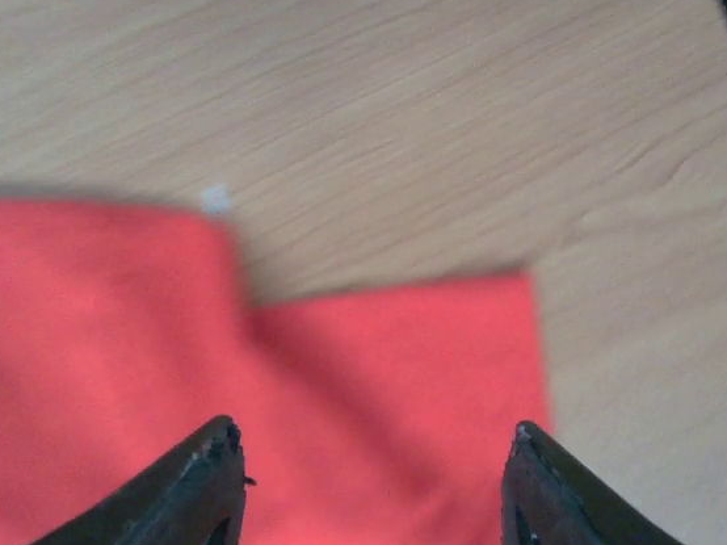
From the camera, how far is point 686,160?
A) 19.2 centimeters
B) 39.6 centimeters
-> A)
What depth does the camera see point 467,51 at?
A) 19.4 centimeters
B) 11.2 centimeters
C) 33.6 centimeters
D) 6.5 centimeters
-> A)
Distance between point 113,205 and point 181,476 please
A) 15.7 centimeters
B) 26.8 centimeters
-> A)
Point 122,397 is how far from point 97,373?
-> 1.4 centimeters
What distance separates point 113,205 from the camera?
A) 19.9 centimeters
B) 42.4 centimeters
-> A)
